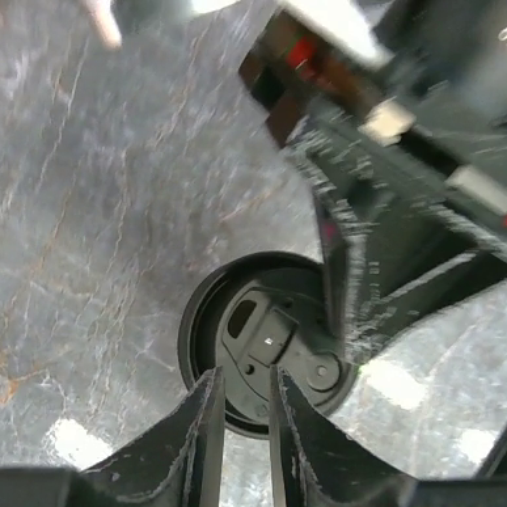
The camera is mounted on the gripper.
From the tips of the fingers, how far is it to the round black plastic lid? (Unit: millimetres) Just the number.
78
